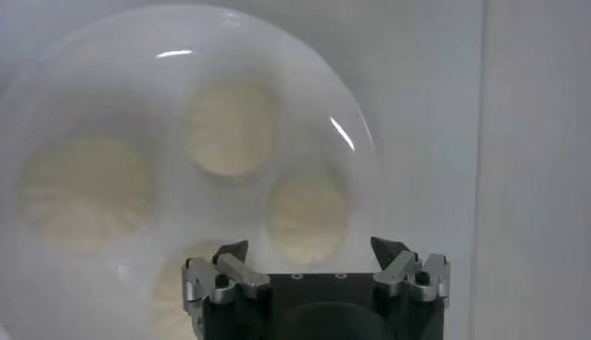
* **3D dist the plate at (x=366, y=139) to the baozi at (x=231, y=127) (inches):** 5
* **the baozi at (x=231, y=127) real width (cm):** 8
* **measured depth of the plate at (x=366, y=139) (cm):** 30
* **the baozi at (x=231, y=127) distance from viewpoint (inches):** 11
